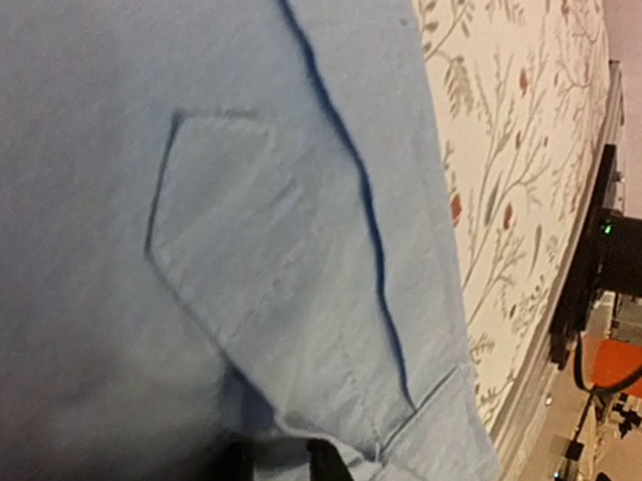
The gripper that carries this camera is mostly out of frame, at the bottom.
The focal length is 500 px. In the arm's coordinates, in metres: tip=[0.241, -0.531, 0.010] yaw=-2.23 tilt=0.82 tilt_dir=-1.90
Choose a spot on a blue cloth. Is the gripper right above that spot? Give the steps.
Blue cloth: pixel (134, 214)
Where the gripper would land: (261, 449)
Error right in the image ≈ -0.024 m
Error up in the image ≈ 0.056 m
Image right, in the arm's axes = (cos(yaw), sin(yaw)) = (cos(-2.23), sin(-2.23)) = (-0.612, -0.790)
Image up, in the arm's axes = (-sin(yaw), cos(yaw)) = (0.790, -0.612)
Move = error right × image right + error up × image up = -0.024 × (-0.612, -0.790) + 0.056 × (0.790, -0.612) = (0.059, -0.015) m
Goal = tip + move = (0.241, -0.531) + (0.059, -0.015) = (0.300, -0.546) m
Length of the move = √(0.059² + (-0.015)²) = 0.061 m
Lined up (within 0.02 m)? 0.061 ≥ 0.02, so no
